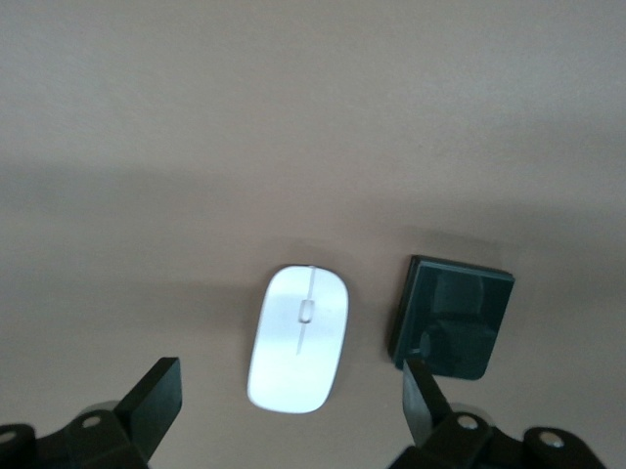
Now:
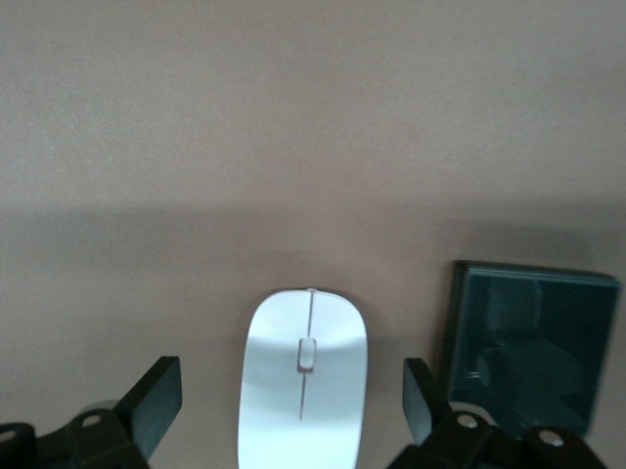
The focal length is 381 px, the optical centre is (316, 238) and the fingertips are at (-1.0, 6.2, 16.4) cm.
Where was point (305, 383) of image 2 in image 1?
[303, 330]
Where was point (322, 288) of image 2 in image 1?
[319, 266]
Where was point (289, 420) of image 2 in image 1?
[288, 355]
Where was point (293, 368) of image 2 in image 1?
[296, 320]
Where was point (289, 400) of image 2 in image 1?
[290, 341]
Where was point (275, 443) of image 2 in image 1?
[277, 370]
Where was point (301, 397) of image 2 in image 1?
[299, 339]
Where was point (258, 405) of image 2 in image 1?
[268, 343]
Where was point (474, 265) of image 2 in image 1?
[424, 259]
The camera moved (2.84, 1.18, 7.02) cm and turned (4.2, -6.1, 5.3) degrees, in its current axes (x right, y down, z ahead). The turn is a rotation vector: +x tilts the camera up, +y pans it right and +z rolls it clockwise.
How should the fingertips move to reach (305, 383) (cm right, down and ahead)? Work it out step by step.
Match in image 1: (303, 330)
Lens distortion: small
With the camera's turn undone = (303, 330) rotated by (-4.2, 6.1, -5.3) degrees = (354, 359)
Disparity in x = 354 − 305 = 49 px
Pixels from centre = 354 − 316 = 38 px
Depth = (focal length × move right − pixels from centre × move ahead) / disparity = (381 × 2.84 − 38 × 7.02) / 49 = (1082.04 − 266.76) / 49 = 815.28 / 49 = 16.6 cm
Right of the camera = (x − centre x) × depth / focal length = (305 − 316) × 16.6 / 381 = -0.5 cm
Down from the camera = (y − centre y) × depth / focal length = (383 − 238) × 16.6 / 381 = 6.3 cm
From the fingertips = (right, down, depth) − fingertips = (-0.5, 6.3, 16.6) − (-1.0, 6.2, 16.4) = (0.5, 0.1, 0.2) cm
Between the fingers? yes
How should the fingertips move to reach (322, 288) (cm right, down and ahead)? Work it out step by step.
Match in image 1: (319, 266)
Lens distortion: small
With the camera's turn undone = (319, 266) rotated by (-4.2, 6.1, -5.3) degrees = (364, 292)
Disparity in x = 364 − 322 = 42 px
Pixels from centre = 364 − 316 = 48 px
Depth = (focal length × move right − pixels from centre × move ahead) / disparity = (381 × 2.84 − 48 × 7.02) / 42 = (1082.04 − 336.96) / 42 = 745.08 / 42 = 17.7 cm
Right of the camera = (x − centre x) × depth / focal length = (322 − 316) × 17.7 / 381 = 0.3 cm
Down from the camera = (y − centre y) × depth / focal length = (288 − 238) × 17.7 / 381 = 2.3 cm
From the fingertips = (right, down, depth) − fingertips = (0.3, 2.3, 17.7) − (-1.0, 6.2, 16.4) = (1.3, -3.9, 1.3) cm
Between the fingers? no
